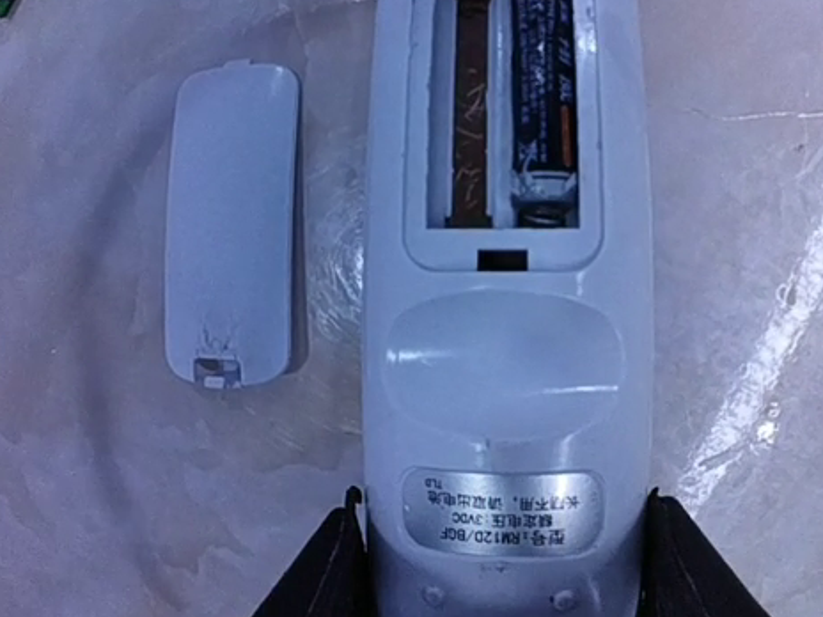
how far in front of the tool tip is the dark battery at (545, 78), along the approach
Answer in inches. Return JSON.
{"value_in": 1}
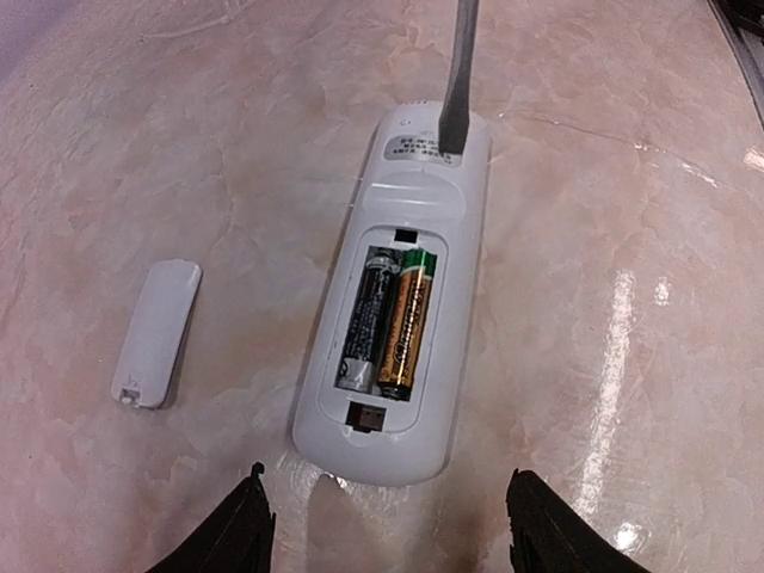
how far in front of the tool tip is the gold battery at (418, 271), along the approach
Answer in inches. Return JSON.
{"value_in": 2}
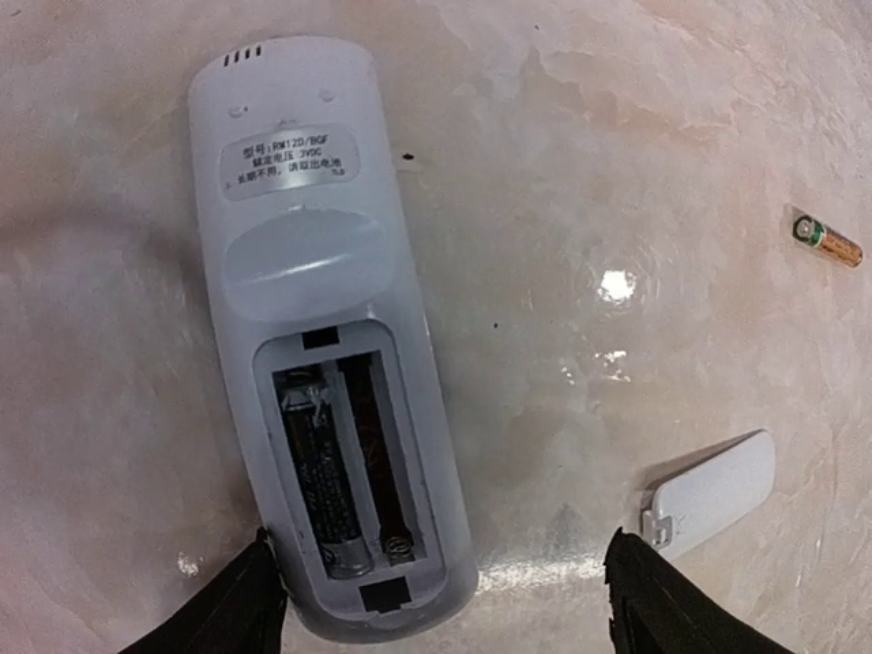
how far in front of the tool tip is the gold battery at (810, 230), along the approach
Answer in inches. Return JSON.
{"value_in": 3}
